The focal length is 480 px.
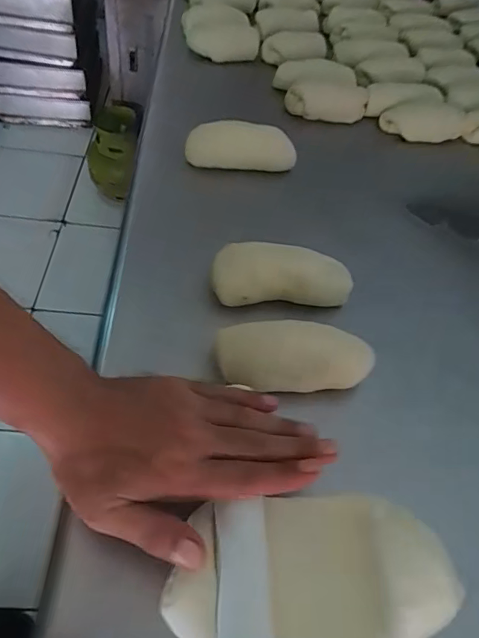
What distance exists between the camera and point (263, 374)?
1.229 ft

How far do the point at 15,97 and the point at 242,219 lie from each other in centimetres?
184.4

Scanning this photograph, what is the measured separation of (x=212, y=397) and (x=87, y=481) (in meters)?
0.094

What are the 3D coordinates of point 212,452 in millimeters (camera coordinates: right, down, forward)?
(-17, 84, 299)

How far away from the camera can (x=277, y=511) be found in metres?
0.333

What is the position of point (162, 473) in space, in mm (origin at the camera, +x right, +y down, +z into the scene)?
(-46, 92, 282)

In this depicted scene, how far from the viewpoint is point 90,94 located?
2.026m

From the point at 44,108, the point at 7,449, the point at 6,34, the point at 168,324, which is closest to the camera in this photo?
the point at 168,324

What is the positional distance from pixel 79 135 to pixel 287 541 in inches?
85.43

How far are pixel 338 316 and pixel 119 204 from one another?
157.0 cm

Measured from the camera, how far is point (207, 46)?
729 mm

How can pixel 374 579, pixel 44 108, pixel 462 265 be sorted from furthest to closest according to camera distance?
pixel 44 108, pixel 462 265, pixel 374 579

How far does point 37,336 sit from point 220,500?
15.5 cm

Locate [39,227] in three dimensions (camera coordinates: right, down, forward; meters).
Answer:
(-0.754, -0.345, 1.798)

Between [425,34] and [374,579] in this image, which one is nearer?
[374,579]

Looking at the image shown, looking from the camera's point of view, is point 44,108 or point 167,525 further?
point 44,108

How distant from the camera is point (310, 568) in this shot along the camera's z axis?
1.018 feet

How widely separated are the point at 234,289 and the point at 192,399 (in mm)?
136

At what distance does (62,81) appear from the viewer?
6.577ft

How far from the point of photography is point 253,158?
0.552m

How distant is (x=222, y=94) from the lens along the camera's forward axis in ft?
2.623

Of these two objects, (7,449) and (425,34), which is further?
(7,449)

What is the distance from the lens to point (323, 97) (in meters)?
0.656
